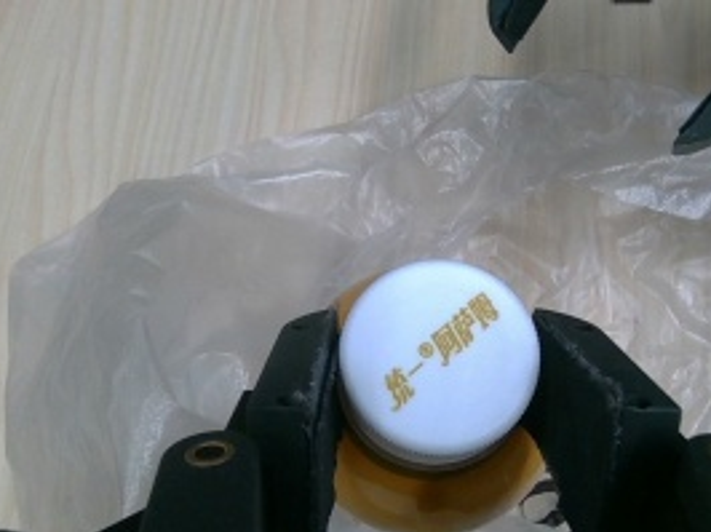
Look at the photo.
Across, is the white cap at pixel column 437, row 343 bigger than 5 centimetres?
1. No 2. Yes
1
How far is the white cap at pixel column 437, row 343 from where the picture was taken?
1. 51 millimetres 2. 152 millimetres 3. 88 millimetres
3
